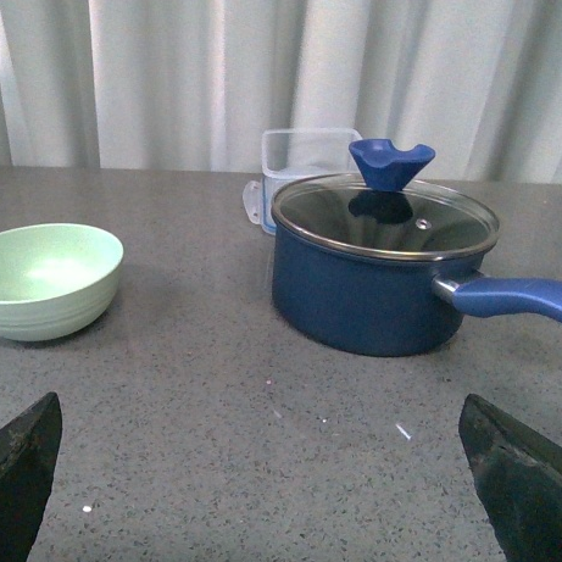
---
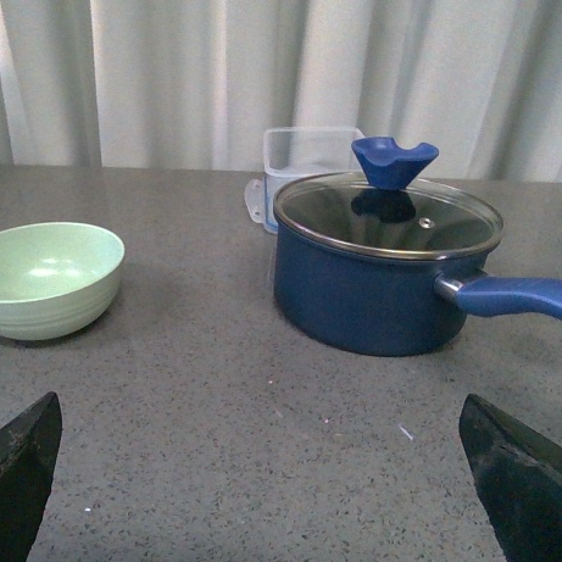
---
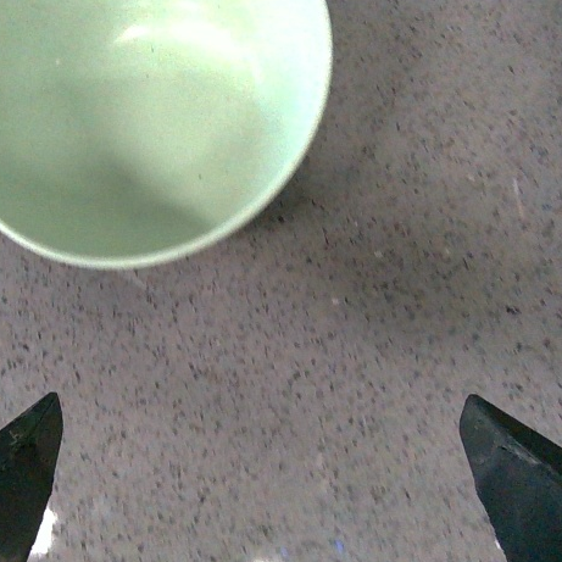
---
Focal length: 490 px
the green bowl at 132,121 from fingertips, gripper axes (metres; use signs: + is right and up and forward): (-0.044, 0.029, 0.152)
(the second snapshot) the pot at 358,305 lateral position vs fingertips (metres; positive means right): 0.096
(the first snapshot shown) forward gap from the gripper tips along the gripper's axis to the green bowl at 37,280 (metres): 0.314
